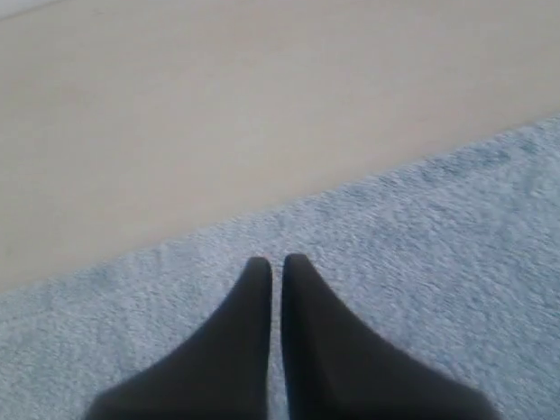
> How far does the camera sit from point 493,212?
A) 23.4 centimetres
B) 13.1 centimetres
A
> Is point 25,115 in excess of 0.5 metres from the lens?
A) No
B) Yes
A
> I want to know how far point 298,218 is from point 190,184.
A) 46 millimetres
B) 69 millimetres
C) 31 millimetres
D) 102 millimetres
B
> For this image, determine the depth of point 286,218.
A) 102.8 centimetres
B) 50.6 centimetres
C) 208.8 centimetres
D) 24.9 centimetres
D
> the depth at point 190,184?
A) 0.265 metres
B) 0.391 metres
A
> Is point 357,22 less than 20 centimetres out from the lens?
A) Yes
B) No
B
